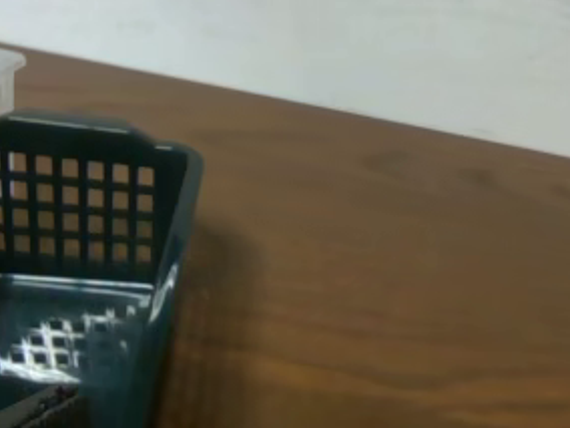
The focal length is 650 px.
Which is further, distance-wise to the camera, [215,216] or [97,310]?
[215,216]

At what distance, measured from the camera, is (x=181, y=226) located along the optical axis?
0.968ft

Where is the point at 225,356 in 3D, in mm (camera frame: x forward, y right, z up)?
(338, -28, -72)

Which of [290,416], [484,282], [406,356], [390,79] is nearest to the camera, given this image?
[290,416]

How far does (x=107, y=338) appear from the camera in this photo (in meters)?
0.342

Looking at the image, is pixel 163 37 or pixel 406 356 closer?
pixel 406 356

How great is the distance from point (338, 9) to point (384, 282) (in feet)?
0.883

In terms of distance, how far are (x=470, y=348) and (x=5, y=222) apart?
0.854ft

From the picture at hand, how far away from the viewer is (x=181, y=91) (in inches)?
23.81

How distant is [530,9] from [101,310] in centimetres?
41.5

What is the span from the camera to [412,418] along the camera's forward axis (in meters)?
0.313

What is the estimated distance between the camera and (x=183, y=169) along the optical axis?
1.125ft

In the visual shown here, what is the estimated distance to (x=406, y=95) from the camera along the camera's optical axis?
0.590m

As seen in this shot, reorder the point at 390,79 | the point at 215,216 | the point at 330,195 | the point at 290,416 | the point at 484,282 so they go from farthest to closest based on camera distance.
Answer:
1. the point at 390,79
2. the point at 330,195
3. the point at 215,216
4. the point at 484,282
5. the point at 290,416

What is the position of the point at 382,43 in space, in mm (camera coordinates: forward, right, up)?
(568, 86, 151)

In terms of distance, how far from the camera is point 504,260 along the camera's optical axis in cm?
43.6

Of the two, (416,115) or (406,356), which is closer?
(406,356)

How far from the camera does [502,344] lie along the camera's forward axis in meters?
0.364

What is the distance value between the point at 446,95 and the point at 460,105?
0.017 metres

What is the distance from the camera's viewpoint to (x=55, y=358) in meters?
0.329

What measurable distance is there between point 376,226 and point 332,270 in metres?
0.065

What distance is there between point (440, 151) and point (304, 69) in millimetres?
144

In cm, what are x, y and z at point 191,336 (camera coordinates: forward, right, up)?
(34.8, -4.6, -6.3)
